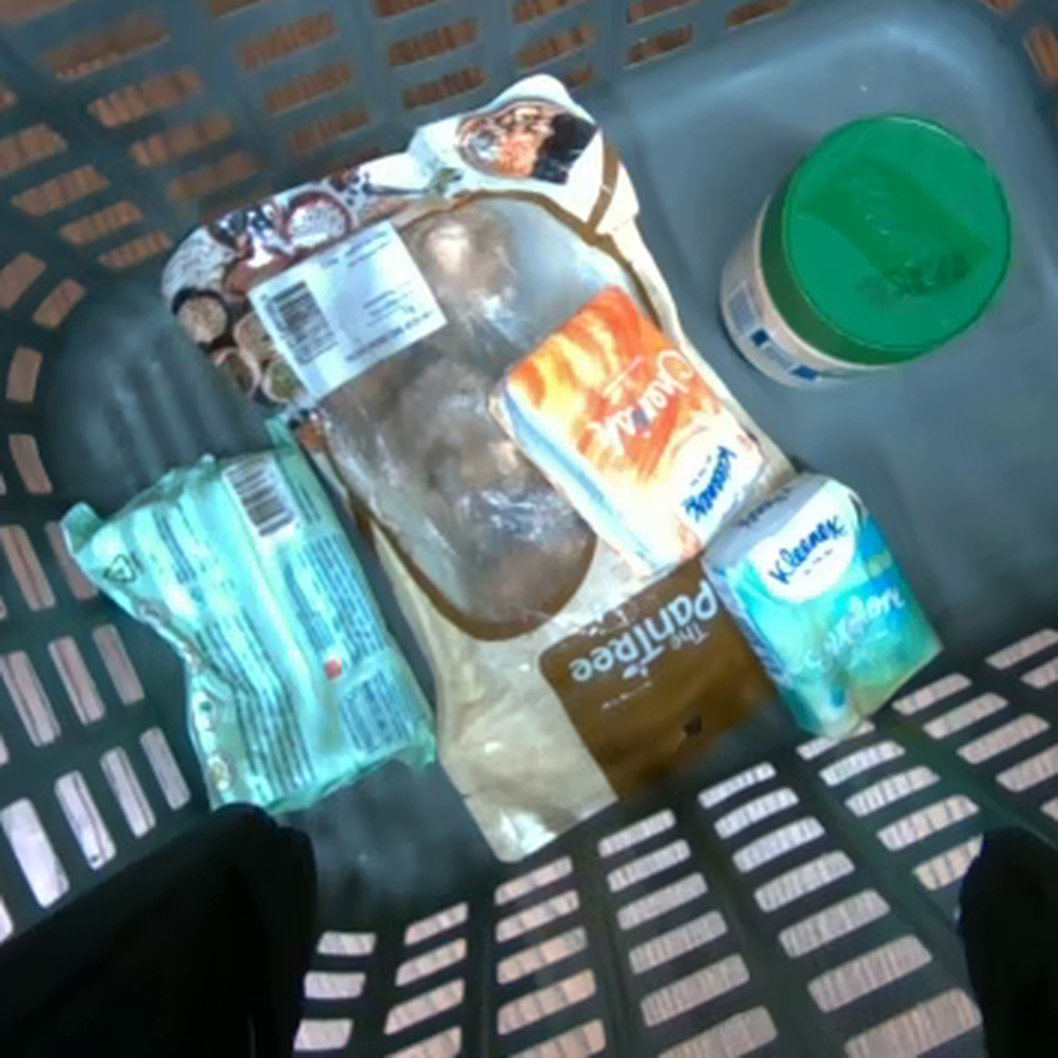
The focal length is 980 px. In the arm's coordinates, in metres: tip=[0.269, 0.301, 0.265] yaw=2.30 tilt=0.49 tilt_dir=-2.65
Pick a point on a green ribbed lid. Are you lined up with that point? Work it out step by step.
Green ribbed lid: pixel (885, 220)
Where the gripper would land: (547, 644)
Offset right in the picture ~ 0.087 m
Offset up in the picture ~ 0.120 m
Picture right, in the arm's axes = (cos(yaw), sin(yaw)) = (cos(2.30), sin(2.30)) = (-0.666, 0.746)
Picture up, in the arm's axes = (-sin(yaw), cos(yaw)) = (-0.746, -0.666)
Move = offset right * picture right + offset up * picture up = 0.087 * (-0.666, 0.746) + 0.120 * (-0.746, -0.666) = (-0.147, -0.015) m
Target = tip + move = (0.269, 0.301) + (-0.147, -0.015) = (0.122, 0.286) m
Length of the move = sqrt((-0.147)**2 + (-0.015)**2) = 0.148 m
Lined up (within 0.02 m)? 0.148 >= 0.02, so no
